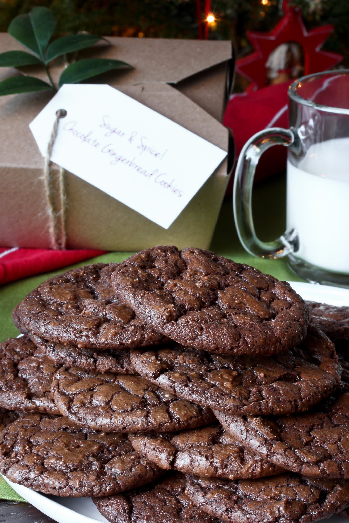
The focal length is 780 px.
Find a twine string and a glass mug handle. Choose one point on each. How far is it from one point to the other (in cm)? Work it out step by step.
Twine string: pixel (49, 191), depth ≈ 46.1 cm
Glass mug handle: pixel (246, 193), depth ≈ 46.0 cm
Gap in the image plane ≈ 11.6 cm
Depth gap = 46.1 − 46.0 = 0.1 cm
Distance = √(gap in the image plane² + depth gap²) = √(11.6² + 0.1²) = 11.6 cm
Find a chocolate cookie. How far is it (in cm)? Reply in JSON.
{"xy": [245, 375], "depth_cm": 33.4}
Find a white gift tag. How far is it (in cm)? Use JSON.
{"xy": [127, 149], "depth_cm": 45.4}
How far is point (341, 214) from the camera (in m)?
0.435
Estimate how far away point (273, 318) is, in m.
0.345
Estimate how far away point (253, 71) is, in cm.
67.0
